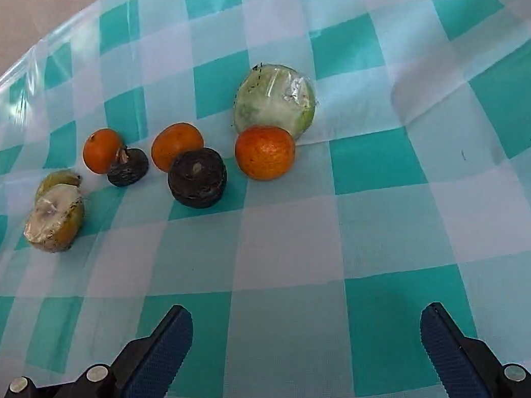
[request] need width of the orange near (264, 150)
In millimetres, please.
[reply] about 37 millimetres
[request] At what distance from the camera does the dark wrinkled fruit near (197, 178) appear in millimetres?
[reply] about 190 millimetres
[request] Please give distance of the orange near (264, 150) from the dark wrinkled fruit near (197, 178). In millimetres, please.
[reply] about 48 millimetres
